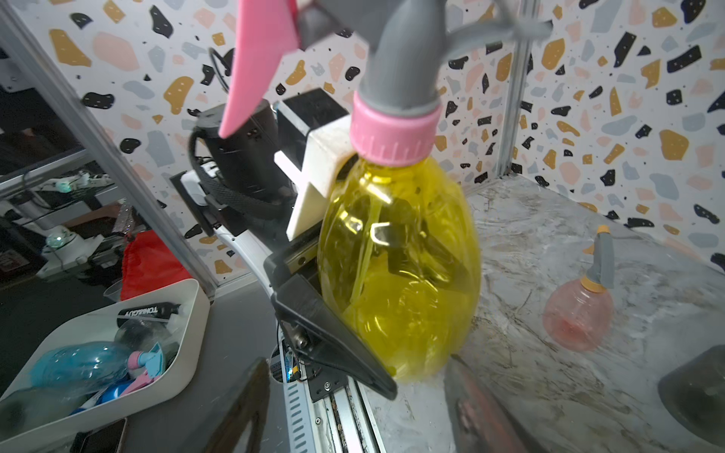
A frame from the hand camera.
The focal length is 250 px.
### Compare the depth of the spot at pixel 627,85 and the spot at pixel 575,417; which is closer to the camera?
the spot at pixel 575,417

### How much more depth does the spot at pixel 200,278 have than the spot at pixel 295,406?
226 millimetres behind.

### Tell me how far it is between the spot at pixel 627,85 and the spot at pixel 200,278.
I get 1087 millimetres.

### Let me check the distance from the spot at pixel 636,107 to the spot at pixel 295,406.
The distance is about 889 millimetres.

### What is the distance between the camera and the spot at pixel 573,392?
I'd say 394 millimetres.

### How far from the camera would you say the spot at pixel 636,107 is?
I'd estimate 539 millimetres.

### Could you estimate how far the spot at pixel 647,251 is from the camera?
Estimated at 548 millimetres.

### Estimate the real-world distance between the spot at pixel 647,251 and the spot at pixel 575,417.
That's roughly 412 millimetres.

